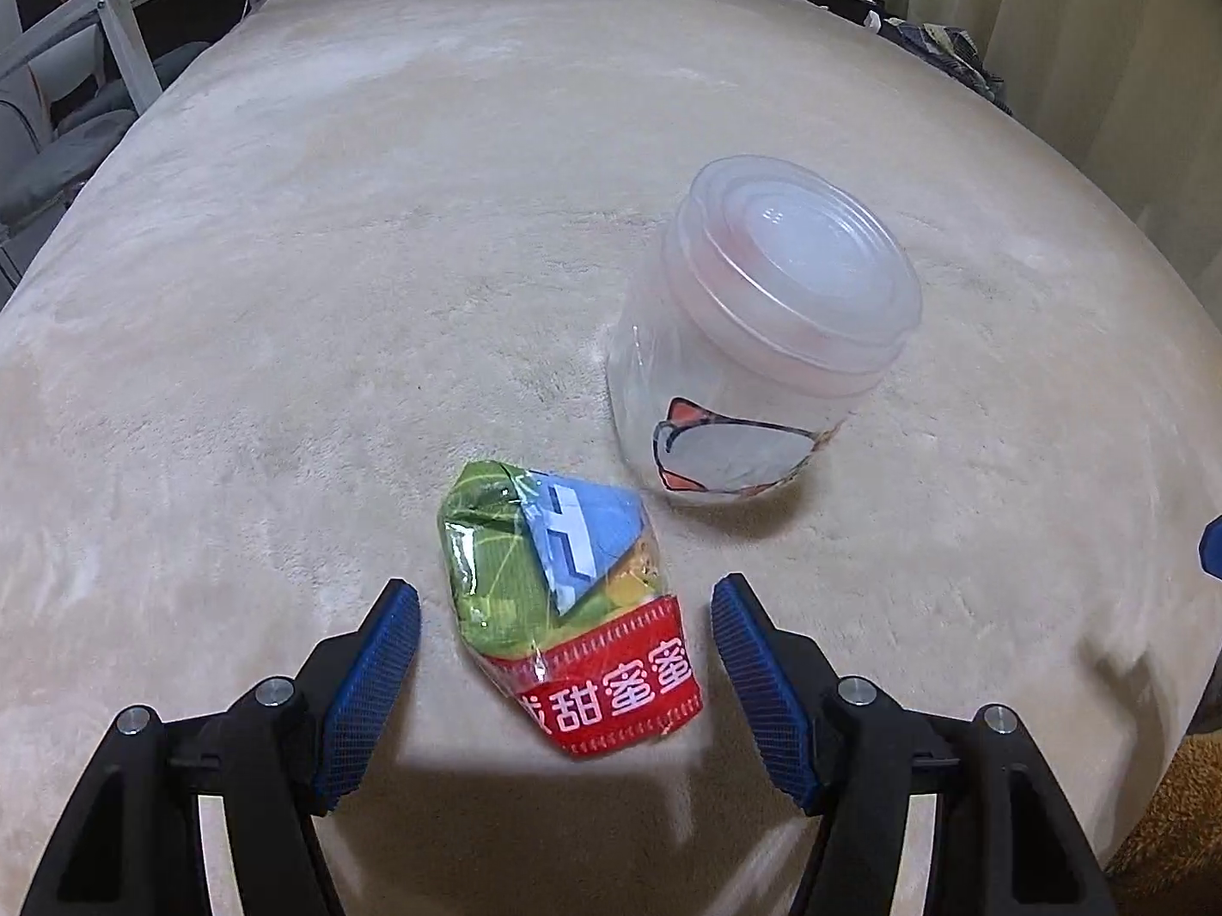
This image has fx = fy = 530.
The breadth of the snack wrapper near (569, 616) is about 1.8 inches.
